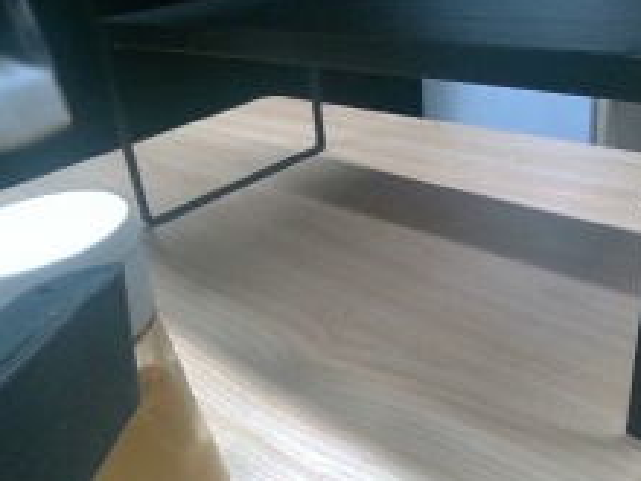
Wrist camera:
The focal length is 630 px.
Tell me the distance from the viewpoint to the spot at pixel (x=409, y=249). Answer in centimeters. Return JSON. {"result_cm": 53.1}
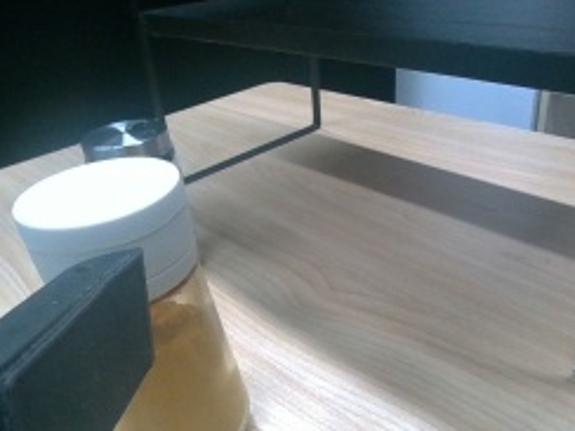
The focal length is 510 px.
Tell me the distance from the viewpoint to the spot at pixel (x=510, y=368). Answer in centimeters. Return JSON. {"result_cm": 31.9}
